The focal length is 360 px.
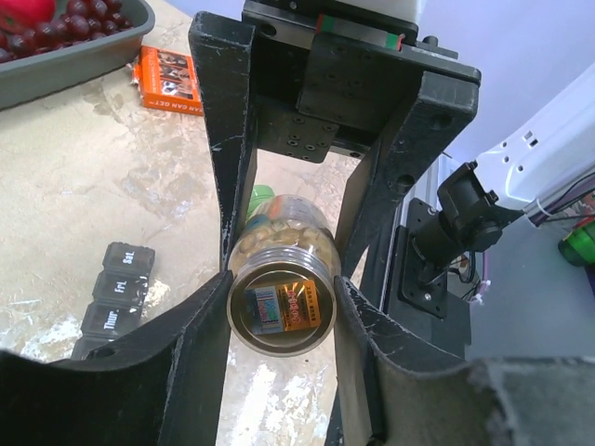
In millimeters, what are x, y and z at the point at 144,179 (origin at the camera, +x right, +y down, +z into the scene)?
(-175, -51, 396)

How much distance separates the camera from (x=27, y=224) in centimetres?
31.7

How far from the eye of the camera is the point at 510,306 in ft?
1.767

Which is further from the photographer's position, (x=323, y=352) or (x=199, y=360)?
(x=323, y=352)

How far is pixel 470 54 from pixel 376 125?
1.802 ft

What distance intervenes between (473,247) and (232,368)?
307 millimetres

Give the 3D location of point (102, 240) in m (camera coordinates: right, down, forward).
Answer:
(-0.189, 0.013, 0.338)

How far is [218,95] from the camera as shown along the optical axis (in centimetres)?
13.4

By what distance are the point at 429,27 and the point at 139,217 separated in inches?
20.82

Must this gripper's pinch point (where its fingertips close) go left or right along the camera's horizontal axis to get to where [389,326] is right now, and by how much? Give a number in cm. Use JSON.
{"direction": "right", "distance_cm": 3.0}

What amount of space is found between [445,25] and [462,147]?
230 mm

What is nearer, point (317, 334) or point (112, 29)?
point (317, 334)

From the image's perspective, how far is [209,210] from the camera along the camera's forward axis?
1.349 ft

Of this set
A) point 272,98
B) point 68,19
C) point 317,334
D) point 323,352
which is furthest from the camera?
point 68,19

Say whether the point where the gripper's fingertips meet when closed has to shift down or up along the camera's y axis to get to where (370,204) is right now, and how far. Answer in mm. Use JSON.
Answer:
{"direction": "up", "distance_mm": 34}

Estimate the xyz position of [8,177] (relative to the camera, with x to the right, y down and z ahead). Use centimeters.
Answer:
(-27.4, -4.6, 33.3)

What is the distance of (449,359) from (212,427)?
77 mm

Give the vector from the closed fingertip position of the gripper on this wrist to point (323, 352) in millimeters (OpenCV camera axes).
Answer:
(29, 106, 224)

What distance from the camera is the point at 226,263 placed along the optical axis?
17.8cm

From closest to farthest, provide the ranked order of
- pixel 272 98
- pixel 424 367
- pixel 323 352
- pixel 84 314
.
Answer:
pixel 424 367 → pixel 272 98 → pixel 84 314 → pixel 323 352

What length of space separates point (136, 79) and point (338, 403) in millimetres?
453

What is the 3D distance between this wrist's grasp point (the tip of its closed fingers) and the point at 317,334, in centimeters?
2.5

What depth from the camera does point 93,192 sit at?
14.21 inches

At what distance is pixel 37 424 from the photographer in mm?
41

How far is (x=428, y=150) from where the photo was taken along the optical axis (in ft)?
0.455

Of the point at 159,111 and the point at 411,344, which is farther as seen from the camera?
the point at 159,111

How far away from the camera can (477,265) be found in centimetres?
55.7
